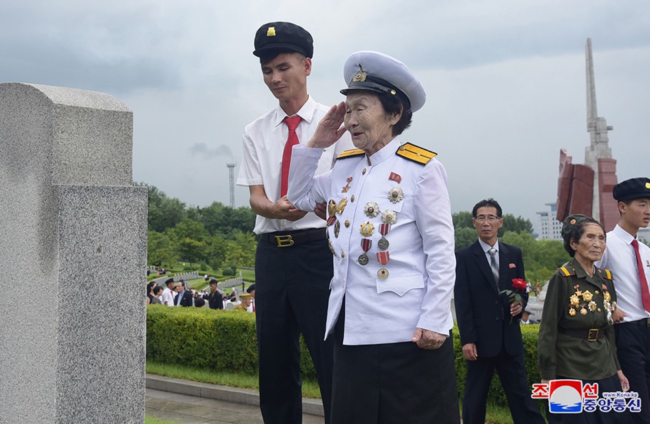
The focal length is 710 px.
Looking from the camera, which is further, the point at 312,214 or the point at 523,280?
the point at 523,280

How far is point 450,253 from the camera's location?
3.04 meters

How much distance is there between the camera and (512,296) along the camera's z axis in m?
6.07

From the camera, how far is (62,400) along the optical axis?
342 cm

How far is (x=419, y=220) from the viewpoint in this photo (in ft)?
10.1

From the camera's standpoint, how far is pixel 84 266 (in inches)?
136

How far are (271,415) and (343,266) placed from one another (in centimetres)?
133

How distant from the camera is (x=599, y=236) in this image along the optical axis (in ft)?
18.0

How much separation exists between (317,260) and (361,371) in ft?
3.11

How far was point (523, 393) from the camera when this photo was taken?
5965mm

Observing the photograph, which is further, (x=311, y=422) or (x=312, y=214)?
(x=311, y=422)

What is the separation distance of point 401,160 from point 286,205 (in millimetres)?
785

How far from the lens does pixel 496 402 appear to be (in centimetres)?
715

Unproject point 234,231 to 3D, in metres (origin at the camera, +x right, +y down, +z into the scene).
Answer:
(-10.19, 2.23, 79.75)

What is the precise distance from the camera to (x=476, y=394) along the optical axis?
6.06m

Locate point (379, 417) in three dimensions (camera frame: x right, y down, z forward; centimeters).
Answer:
(23, 88, 303)

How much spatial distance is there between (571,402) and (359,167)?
2870 millimetres

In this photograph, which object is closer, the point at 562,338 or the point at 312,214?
the point at 312,214

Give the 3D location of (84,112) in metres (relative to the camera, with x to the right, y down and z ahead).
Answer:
(-1.19, -0.49, 3.51)

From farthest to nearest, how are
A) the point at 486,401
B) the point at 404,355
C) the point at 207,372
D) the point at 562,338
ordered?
1. the point at 207,372
2. the point at 486,401
3. the point at 562,338
4. the point at 404,355

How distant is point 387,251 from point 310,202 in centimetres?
71

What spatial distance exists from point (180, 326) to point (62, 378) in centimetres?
669

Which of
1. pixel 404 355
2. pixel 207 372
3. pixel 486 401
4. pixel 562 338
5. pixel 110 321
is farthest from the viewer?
pixel 207 372
